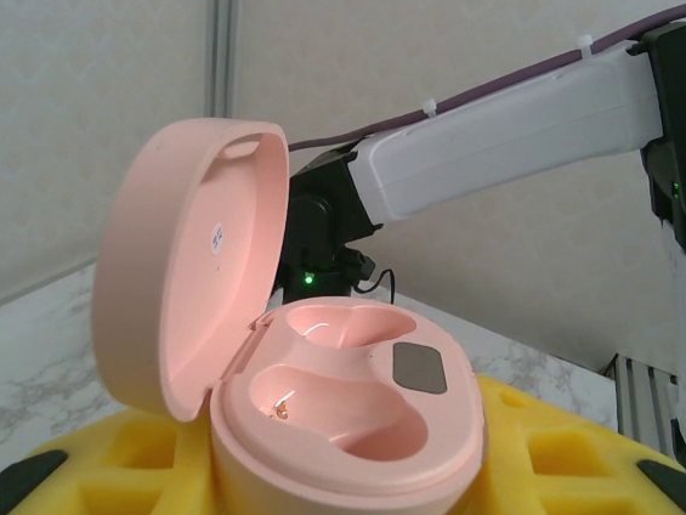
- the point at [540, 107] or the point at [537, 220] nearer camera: the point at [540, 107]
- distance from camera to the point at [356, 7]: 667 millimetres
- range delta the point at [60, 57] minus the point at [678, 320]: 236 millimetres
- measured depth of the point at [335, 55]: 708 millimetres
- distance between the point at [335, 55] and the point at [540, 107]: 506 millimetres
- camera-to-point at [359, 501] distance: 51 millimetres
